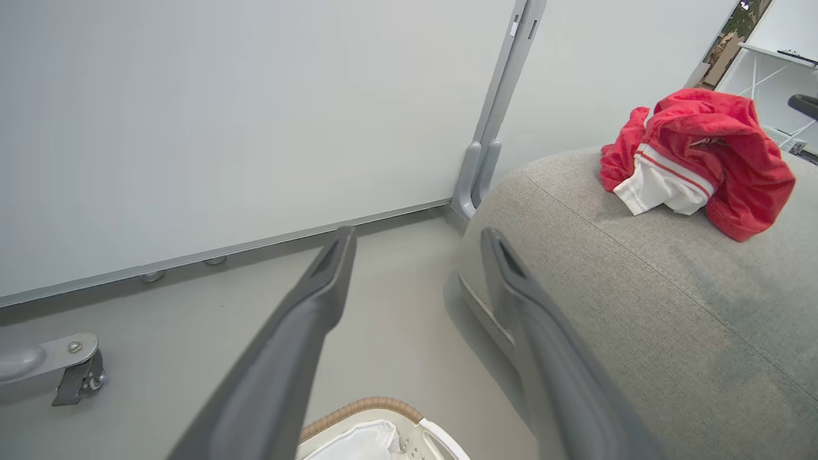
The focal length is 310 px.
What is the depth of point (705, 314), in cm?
28.8
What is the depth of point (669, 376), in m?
0.296
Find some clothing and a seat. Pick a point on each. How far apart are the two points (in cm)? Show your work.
Clothing: pixel (703, 147), depth ~ 32.6 cm
Seat: pixel (638, 287), depth ~ 32.5 cm
Gap in the image plane ~ 17.0 cm
Depth gap = 32.6 - 32.5 = 0.1 cm
Straight-line distance = sqrt(gap in the image plane**2 + depth gap**2) = sqrt(17.0**2 + 0.1**2) = 17.0 cm
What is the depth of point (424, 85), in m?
0.571
